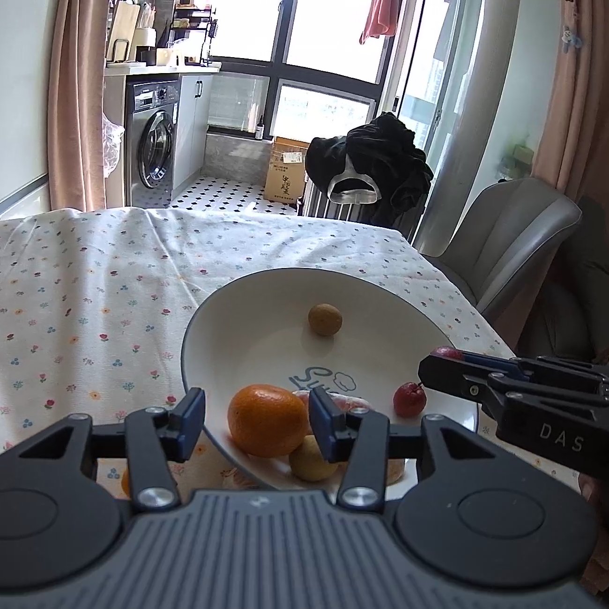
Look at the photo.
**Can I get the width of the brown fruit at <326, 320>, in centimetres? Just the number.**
2.8

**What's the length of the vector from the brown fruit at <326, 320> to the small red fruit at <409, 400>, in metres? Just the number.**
0.094

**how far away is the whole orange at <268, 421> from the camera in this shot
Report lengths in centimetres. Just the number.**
16.7

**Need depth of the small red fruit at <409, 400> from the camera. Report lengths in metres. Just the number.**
0.223

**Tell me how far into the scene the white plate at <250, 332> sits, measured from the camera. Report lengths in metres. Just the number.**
0.263

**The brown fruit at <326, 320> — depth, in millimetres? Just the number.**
279

